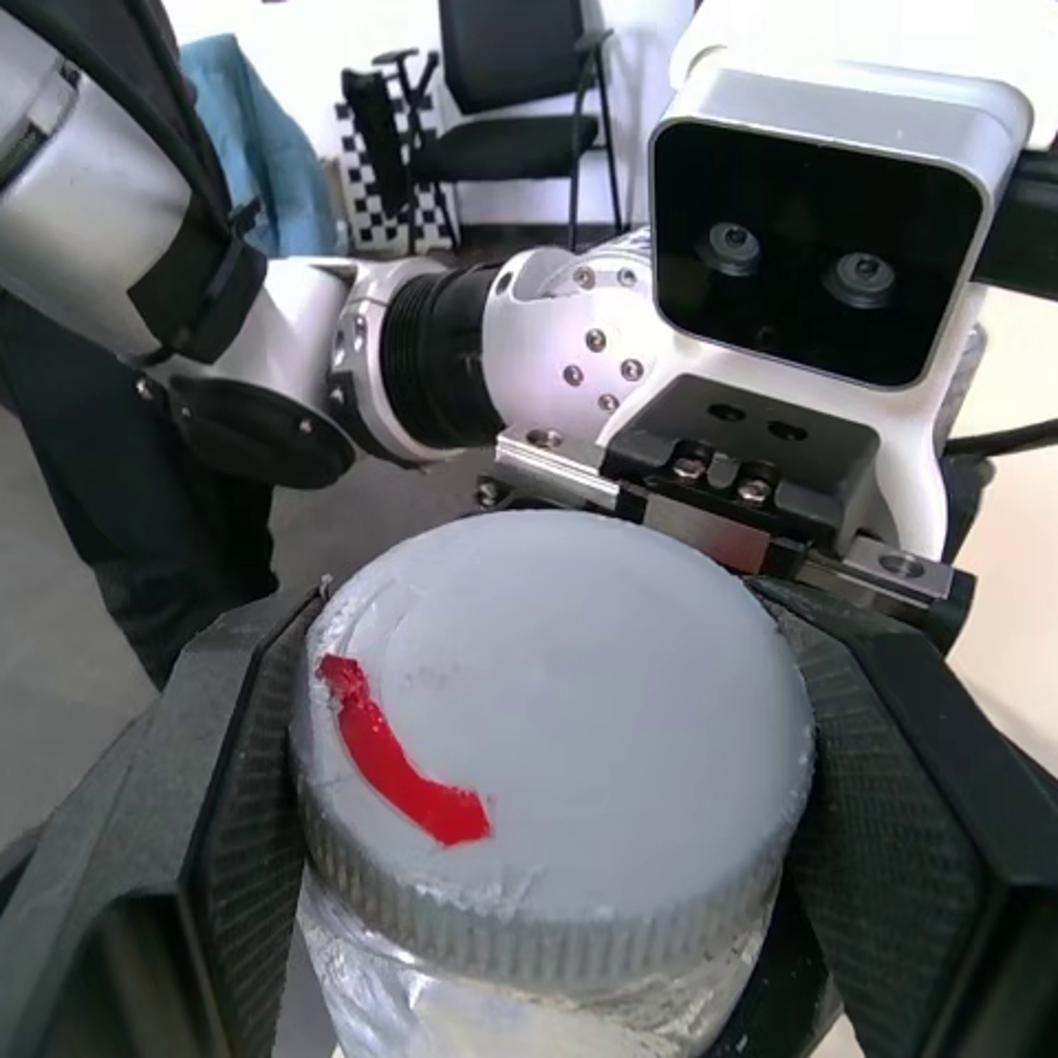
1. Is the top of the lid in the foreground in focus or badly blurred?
Mostly in focus
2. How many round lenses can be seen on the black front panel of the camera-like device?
There are two round lenses on the panel.
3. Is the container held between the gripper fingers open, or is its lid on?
The container has its lid on.
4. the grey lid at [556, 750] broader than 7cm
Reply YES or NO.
NO
